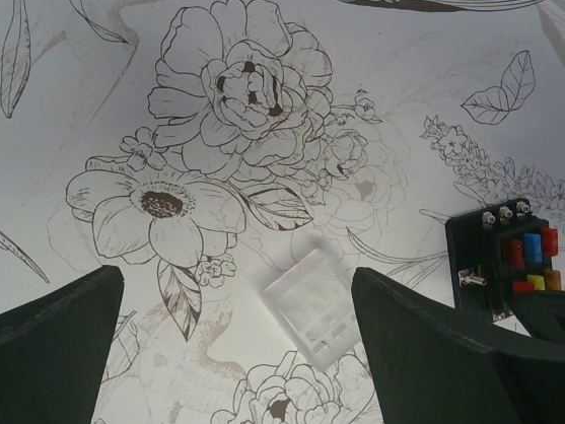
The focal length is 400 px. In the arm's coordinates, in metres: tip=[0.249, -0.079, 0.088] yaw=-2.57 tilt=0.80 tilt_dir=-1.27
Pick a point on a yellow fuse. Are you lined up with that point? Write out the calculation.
Yellow fuse: pixel (537, 280)
Spot straight below the gripper: (192, 241)
Gap right in the image ≈ 0.231 m
Gap up in the image ≈ -0.033 m
Image right, in the arm's axes = (cos(yaw), sin(yaw)) = (cos(-2.57), sin(-2.57)) = (-0.841, -0.541)
Image up, in the arm's axes = (-sin(yaw), cos(yaw)) = (0.541, -0.841)
Move = gap right × image right + gap up × image up = 0.231 × (-0.841, -0.541) + (-0.033) × (0.541, -0.841) = (-0.212, -0.097) m
Goal = tip + move = (0.249, -0.079) + (-0.212, -0.097) = (0.037, -0.176) m
Distance to move = √((-0.212)² + (-0.097)²) = 0.233 m
Lined up (within 0.02 m)? 0.233 ≥ 0.02, so no
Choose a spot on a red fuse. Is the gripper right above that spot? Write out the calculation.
Red fuse: pixel (548, 234)
Spot straight below the gripper: (192, 241)
Gap right in the image ≈ 0.237 m
Gap up in the image ≈ -0.001 m
Image right, in the arm's axes = (cos(yaw), sin(yaw)) = (cos(-2.57), sin(-2.57)) = (-0.841, -0.541)
Image up, in the arm's axes = (-sin(yaw), cos(yaw)) = (0.541, -0.841)
Move = gap right × image right + gap up × image up = 0.237 × (-0.841, -0.541) + (-0.001) × (0.541, -0.841) = (-0.200, -0.127) m
Goal = tip + move = (0.249, -0.079) + (-0.200, -0.127) = (0.049, -0.206) m
Distance to move = √((-0.200)² + (-0.127)²) = 0.237 m
Lined up (within 0.02 m)? 0.237 ≥ 0.02, so no
